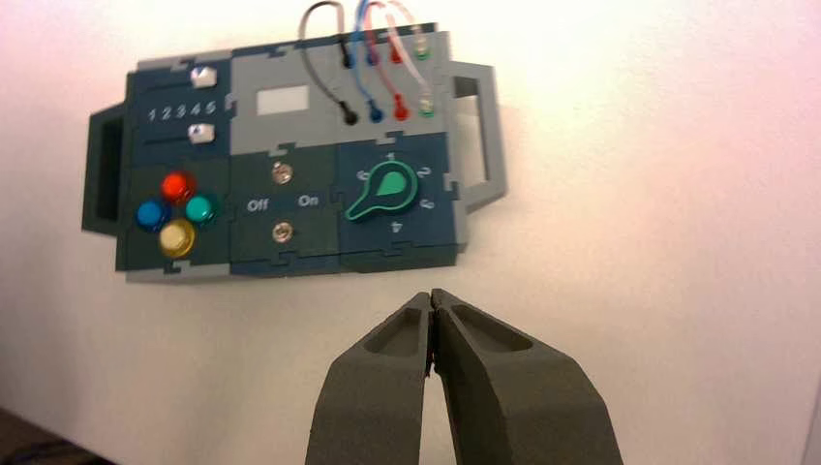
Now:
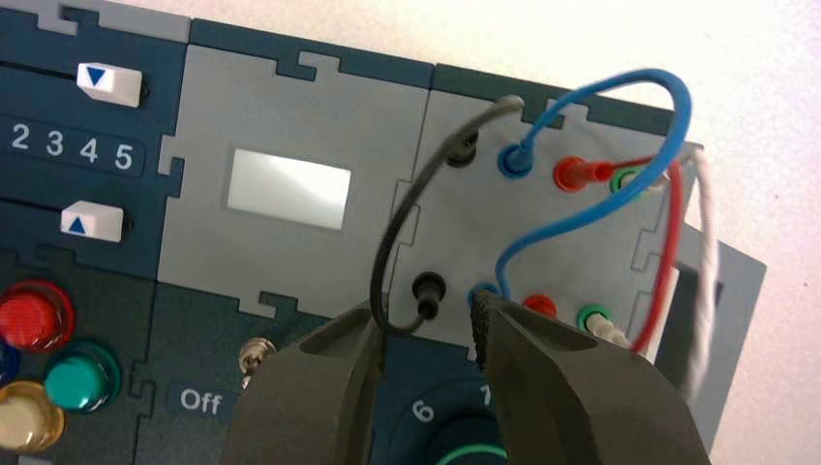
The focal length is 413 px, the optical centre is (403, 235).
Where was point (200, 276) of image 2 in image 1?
[250, 146]
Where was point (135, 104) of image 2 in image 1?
[214, 83]
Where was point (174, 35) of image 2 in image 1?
[226, 56]
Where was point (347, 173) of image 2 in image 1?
[306, 86]
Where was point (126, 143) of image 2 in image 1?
[211, 102]
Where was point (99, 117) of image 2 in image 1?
[199, 95]
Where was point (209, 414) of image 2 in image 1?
[263, 209]
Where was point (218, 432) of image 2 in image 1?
[268, 218]
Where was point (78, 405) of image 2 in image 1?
[202, 215]
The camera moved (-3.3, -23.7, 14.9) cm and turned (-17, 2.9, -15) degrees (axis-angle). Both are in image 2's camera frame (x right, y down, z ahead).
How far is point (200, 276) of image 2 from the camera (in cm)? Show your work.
Match in image 1: (250, 146)
Lens distortion: small
Without the rotation = (250, 146) rotated by (17, -2.9, 15) degrees = (254, -46)
Parallax in y = -46 − 276 = -322 px
Pixels from centre = -46 − 235 = -281 px
Depth = (focal length × move down − pixels from centre × move ahead) / parallax = (413 × (-23.7) − (-281) × 14.9) / (-322) = (-9788.1 − (-4186.9)) / (-322) = -5601.2 / (-322) = 17.4 cm
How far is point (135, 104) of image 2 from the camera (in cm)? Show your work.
Match in image 1: (214, 83)
Lens distortion: small
Without the rotation = (214, 83) rotated by (17, -2.9, 15) degrees = (222, -146)
Parallax in y = -146 − 104 = -250 px
Pixels from centre = -146 − 235 = -381 px
Depth = (focal length × move down − pixels from centre × move ahead) / parallax = (413 × (-23.7) − (-381) × 14.9) / (-250) = (-9788.1 − (-5676.9)) / (-250) = -4111.2 / (-250) = 16.4 cm
